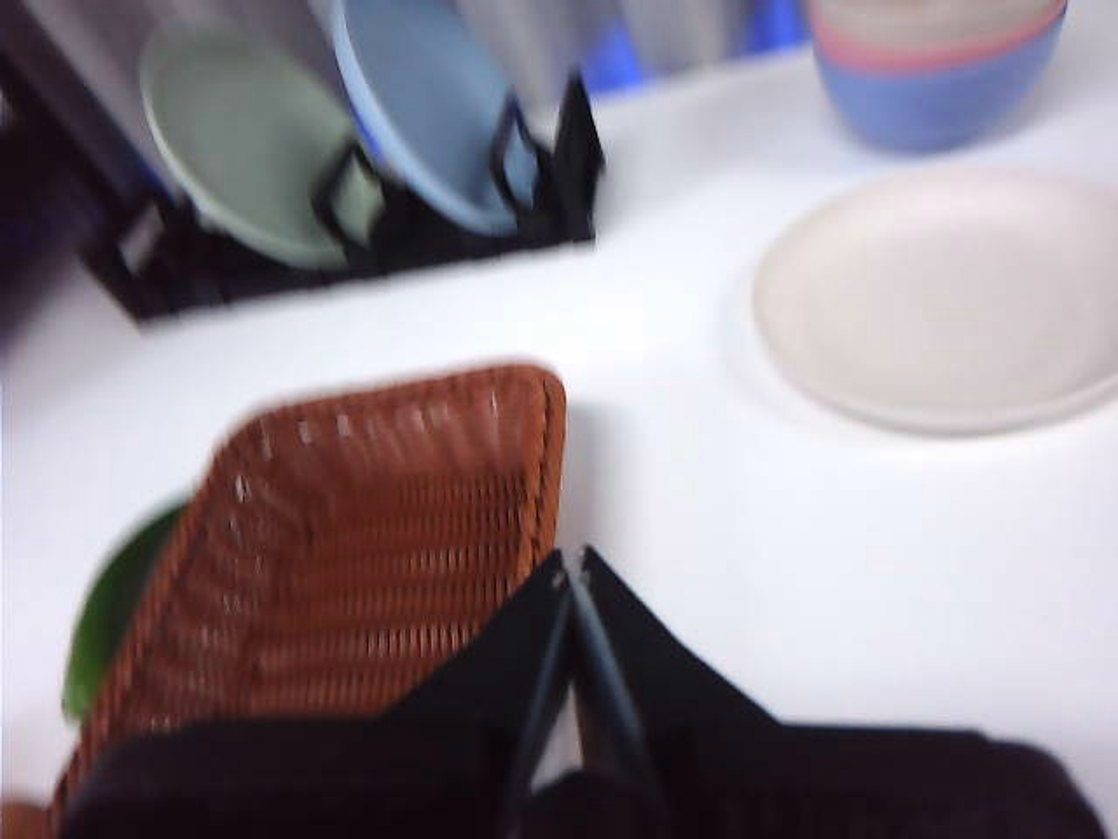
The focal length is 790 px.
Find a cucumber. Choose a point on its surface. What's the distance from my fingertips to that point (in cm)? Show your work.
Where the fingertips would meet: at (572, 569), depth: about 13.4 cm
Cucumber: at (107, 614), depth: about 37.7 cm
Forward = object depth - fingertip depth = 37.7 - 13.4 = 24.3 cm
Right of the fingertips: about -22.2 cm
Down from the fingertips: about 6.8 cm
Total distance = sqrt(forward^2 + right^2 + down^2) = sqrt(24.3^2 + (-22.2)^2 + 6.8^2) = 33.6 cm
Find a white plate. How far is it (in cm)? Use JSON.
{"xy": [944, 298], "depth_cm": 43.6}
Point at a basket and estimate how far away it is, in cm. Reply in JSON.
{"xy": [350, 558], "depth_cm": 42.1}
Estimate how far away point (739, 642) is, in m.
0.343
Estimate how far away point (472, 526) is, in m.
0.418
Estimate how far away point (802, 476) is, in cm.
39.1
